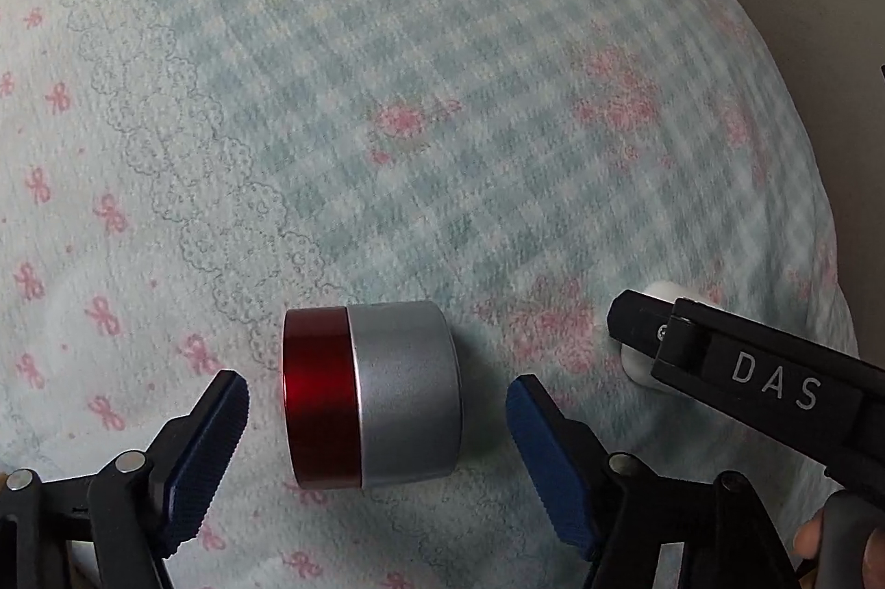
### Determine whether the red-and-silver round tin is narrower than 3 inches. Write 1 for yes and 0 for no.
1

